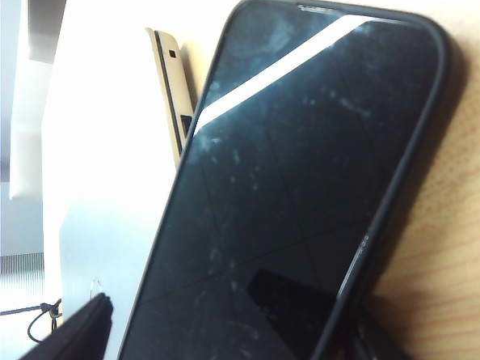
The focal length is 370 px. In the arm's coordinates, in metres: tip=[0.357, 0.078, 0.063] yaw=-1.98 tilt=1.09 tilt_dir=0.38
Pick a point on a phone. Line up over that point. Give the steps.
Phone: at (324, 92)
Going straight down, the gripper lands at: (256, 303)
Offset right in the image ≈ 0.022 m
Offset up in the image ≈ 0.054 m
Image right, in the arm's axes = (cos(yaw), sin(yaw)) = (cos(-1.98), sin(-1.98)) = (-0.398, -0.917)
Image up, in the arm's axes = (-sin(yaw), cos(yaw)) = (0.917, -0.398)
Move = offset right × image right + offset up × image up = 0.022 × (-0.398, -0.917) + 0.054 × (0.917, -0.398) = (0.041, -0.042) m
Goal = tip + move = (0.357, 0.078) + (0.041, -0.042) = (0.398, 0.036) m
Length of the move = √(0.041² + (-0.042)²) = 0.059 m
Lined up before the move (within 0.02 m)? 0.059 ≥ 0.02, so no
